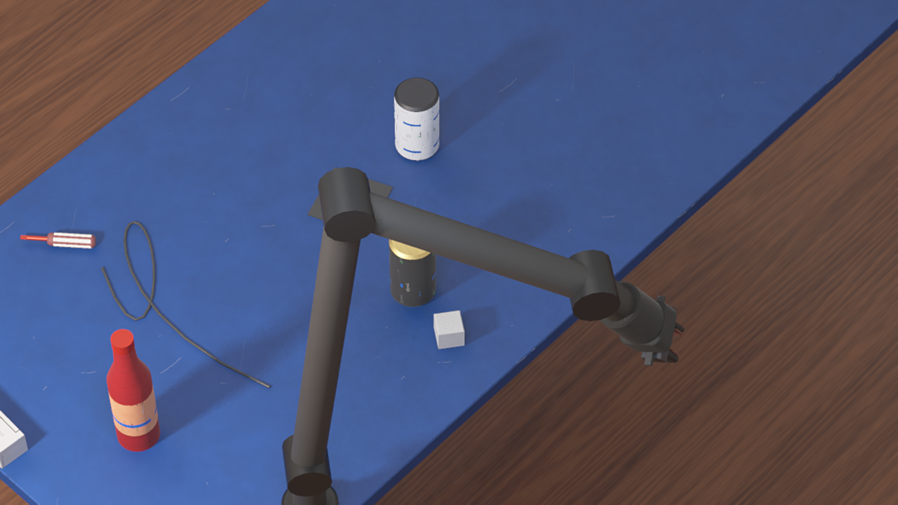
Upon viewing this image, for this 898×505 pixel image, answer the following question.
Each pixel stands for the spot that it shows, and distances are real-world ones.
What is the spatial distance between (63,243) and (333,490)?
59.4cm

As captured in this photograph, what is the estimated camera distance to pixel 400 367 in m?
3.626

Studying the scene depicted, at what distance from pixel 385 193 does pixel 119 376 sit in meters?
0.582

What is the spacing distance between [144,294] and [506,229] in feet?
1.764

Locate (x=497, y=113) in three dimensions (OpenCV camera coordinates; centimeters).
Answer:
(7.4, -21.2, 390.7)

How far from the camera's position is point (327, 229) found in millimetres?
2927

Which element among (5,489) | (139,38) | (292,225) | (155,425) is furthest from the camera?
(139,38)

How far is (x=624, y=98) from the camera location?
392.5cm

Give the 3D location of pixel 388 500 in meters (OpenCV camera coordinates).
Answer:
(-0.101, 0.415, 4.287)

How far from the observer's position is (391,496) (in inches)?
168.95

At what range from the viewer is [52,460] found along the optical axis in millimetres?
3533

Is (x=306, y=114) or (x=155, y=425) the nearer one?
(x=155, y=425)

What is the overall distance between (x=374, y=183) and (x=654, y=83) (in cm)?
47.0

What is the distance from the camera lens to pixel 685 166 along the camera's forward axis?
3.845 meters

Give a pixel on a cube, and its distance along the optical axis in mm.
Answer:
[449, 330], 3620 mm

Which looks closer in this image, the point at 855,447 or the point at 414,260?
the point at 414,260

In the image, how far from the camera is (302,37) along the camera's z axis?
3.998 meters

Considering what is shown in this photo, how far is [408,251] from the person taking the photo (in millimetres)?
3597
